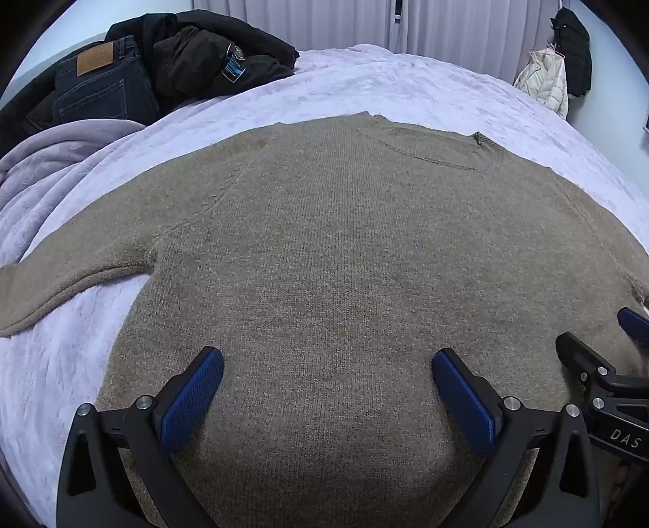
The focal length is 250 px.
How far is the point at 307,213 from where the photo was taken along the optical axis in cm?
14.4

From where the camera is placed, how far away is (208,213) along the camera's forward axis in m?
0.149

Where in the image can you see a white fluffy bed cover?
(405, 89)

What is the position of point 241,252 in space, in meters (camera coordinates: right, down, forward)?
(-0.045, -0.013, 0.127)

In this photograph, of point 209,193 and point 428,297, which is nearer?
point 428,297

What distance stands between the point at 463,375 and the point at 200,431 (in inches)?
3.90

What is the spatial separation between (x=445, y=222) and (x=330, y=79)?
1.452 ft

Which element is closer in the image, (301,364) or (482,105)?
(301,364)

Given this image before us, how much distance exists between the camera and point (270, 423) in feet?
0.254

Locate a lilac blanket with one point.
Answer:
[53, 162]

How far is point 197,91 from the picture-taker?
35.6 cm

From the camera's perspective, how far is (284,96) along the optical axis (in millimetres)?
322

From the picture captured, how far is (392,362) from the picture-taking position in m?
0.090

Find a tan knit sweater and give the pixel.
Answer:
(333, 252)

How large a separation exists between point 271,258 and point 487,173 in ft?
0.667

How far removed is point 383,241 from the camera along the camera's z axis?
0.128 meters

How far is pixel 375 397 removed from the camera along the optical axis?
0.082m

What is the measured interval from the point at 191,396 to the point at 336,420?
0.051m

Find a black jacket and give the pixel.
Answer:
[211,53]

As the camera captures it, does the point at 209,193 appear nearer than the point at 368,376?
No

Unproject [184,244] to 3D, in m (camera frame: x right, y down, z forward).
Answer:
(-0.085, -0.020, 0.133)
